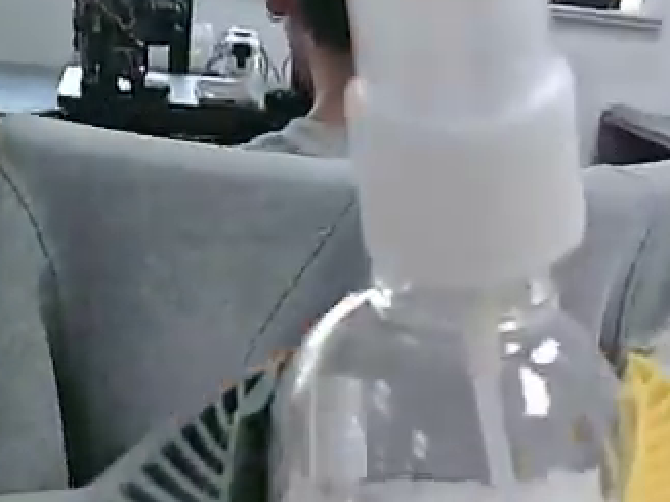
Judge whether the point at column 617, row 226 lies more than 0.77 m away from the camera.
no
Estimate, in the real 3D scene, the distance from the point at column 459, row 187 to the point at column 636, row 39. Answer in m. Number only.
2.814
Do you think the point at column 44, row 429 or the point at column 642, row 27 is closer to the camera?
point at column 44, row 429
